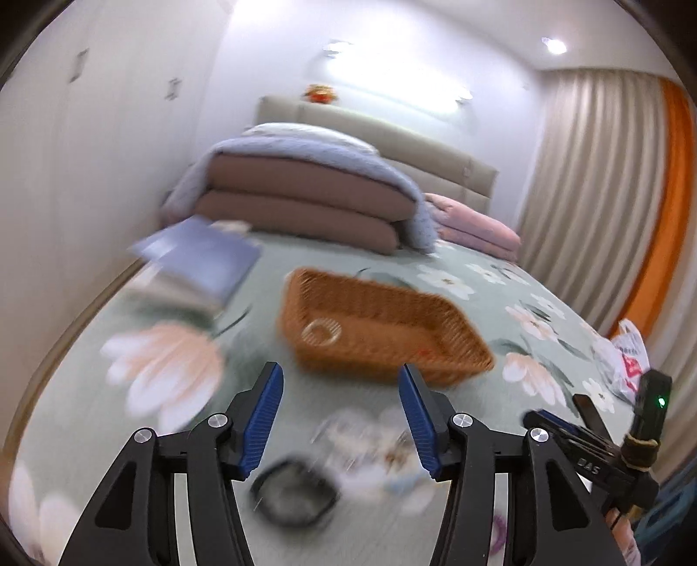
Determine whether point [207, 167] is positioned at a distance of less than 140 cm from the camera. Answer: yes
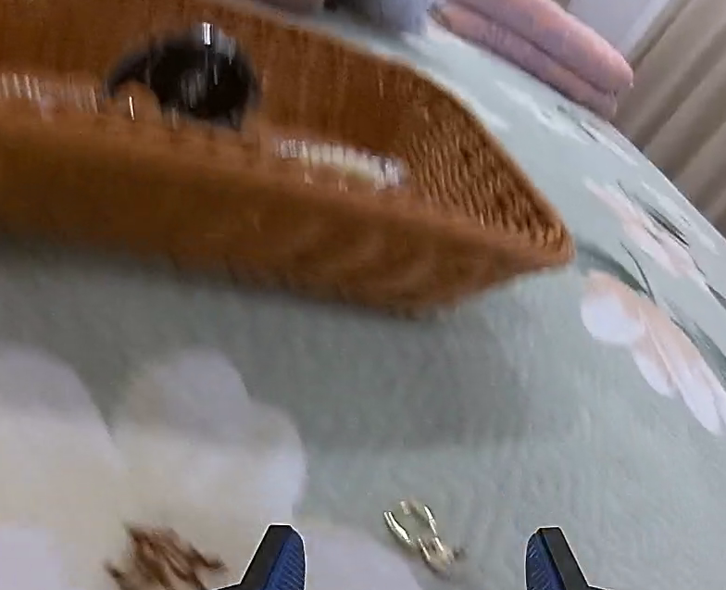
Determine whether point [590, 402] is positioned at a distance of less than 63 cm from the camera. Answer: yes
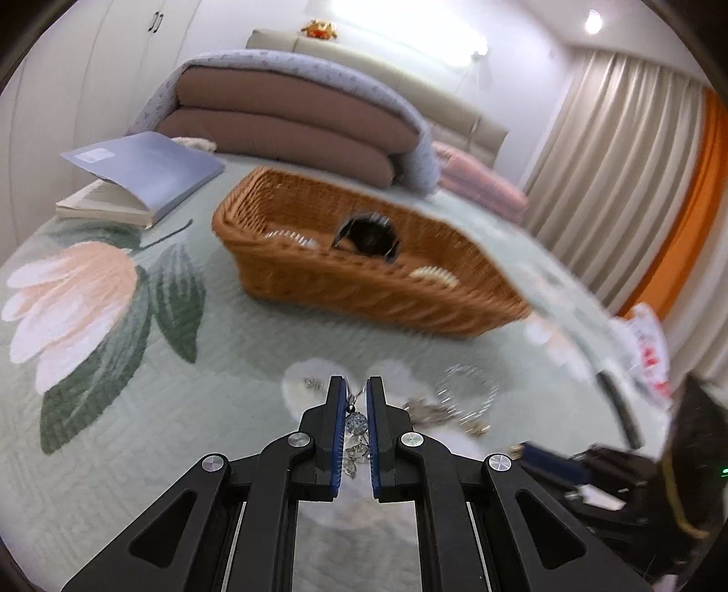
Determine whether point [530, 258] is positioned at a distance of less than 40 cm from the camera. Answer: no
